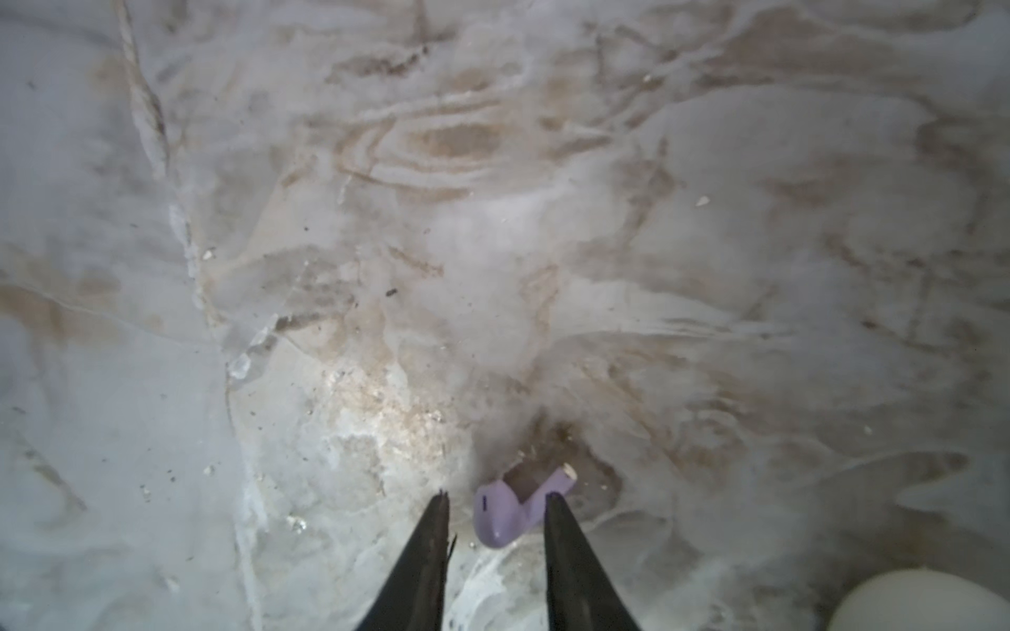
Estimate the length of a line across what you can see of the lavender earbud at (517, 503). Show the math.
Actual size ≈ 3.4 cm
Edge pixels: (474, 525), (577, 474)
Apparent size = √((577 - 474)² + (525 - 474)²) = 115 px
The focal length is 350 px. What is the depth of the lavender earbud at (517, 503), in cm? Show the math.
Depth = focal length · actual size / apparent size = 350 · 3.4 / 115 = 10.3 cm
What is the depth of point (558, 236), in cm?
10.5
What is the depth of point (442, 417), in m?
0.111
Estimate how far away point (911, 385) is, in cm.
9.8
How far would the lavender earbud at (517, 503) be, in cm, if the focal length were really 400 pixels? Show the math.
Depth = focal length · actual size / apparent size = 400 · 3.4 / 115 = 11.8 cm
